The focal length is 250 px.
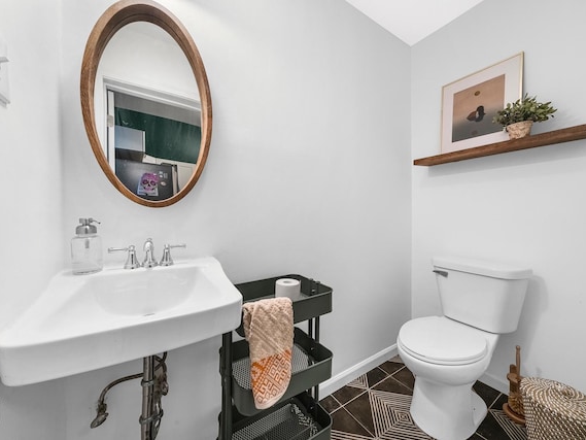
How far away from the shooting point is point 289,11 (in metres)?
1.35

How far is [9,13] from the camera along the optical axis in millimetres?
566

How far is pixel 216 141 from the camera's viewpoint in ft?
3.73

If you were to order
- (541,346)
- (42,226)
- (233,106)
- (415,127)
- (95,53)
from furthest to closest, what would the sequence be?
(415,127), (541,346), (233,106), (95,53), (42,226)

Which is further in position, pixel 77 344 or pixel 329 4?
pixel 329 4

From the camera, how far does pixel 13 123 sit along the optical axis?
568 mm

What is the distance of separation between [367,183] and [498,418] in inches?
57.8

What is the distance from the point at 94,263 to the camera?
0.85 m

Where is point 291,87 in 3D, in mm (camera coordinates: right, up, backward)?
(-9, 725, -1371)

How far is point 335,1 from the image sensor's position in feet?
5.03

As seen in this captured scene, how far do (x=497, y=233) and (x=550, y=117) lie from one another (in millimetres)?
661

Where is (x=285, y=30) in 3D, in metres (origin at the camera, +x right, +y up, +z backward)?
(-0.04, 1.01, -1.34)

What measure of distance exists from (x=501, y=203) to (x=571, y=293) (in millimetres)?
548

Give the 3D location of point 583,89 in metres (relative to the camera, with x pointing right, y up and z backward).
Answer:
(1.43, 0.64, -1.28)

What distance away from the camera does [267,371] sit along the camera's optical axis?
853mm

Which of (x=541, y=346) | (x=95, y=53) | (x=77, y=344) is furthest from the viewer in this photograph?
(x=541, y=346)

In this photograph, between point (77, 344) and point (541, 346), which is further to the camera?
point (541, 346)

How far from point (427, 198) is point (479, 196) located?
0.33 meters

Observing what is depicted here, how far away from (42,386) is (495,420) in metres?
1.99

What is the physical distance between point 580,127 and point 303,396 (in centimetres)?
179

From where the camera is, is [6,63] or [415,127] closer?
[6,63]

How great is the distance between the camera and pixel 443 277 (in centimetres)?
158

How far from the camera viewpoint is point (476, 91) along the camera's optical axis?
1.65m
